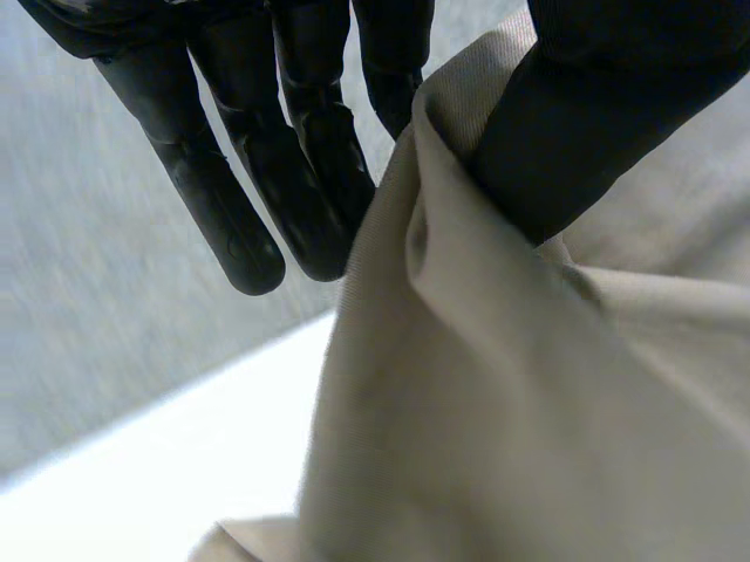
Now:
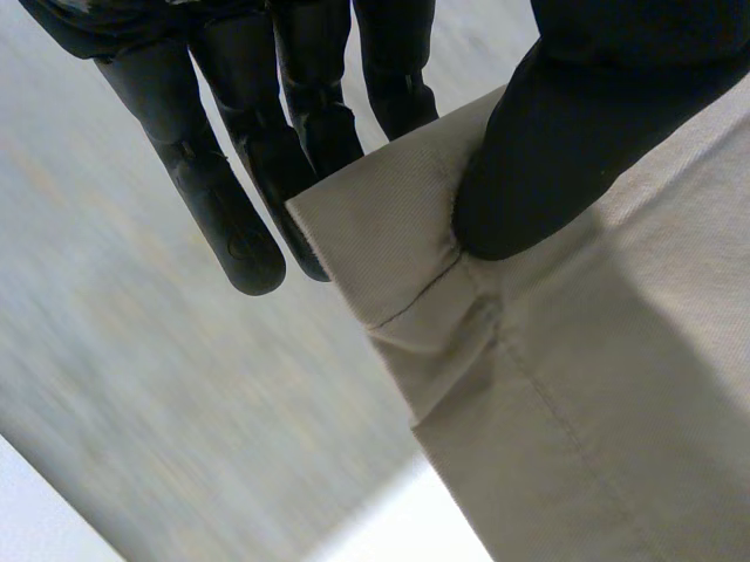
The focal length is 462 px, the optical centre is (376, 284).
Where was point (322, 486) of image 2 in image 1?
[68, 398]
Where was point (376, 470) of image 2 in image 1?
[128, 394]
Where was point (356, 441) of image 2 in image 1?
[114, 365]
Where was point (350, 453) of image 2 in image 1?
[105, 374]
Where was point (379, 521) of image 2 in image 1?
[113, 437]
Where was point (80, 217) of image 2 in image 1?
out of view
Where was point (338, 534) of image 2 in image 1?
[73, 444]
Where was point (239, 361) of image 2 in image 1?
[4, 265]
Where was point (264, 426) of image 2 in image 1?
[18, 332]
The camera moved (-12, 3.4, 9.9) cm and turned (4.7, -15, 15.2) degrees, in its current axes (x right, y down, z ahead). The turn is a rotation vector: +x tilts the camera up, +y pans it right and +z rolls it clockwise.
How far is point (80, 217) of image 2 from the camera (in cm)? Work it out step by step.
In image 1: out of view, so can't triangulate
Depth by eye ≈ 54.4 cm
